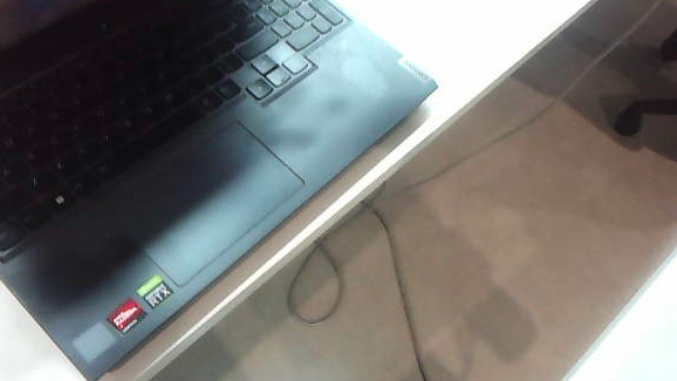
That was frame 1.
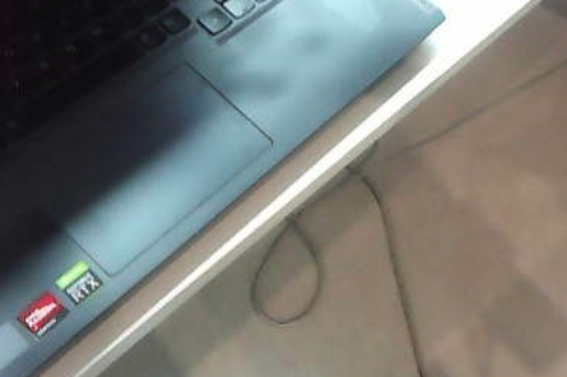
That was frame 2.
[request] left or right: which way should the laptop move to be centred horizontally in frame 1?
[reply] right
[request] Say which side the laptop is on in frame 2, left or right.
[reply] left
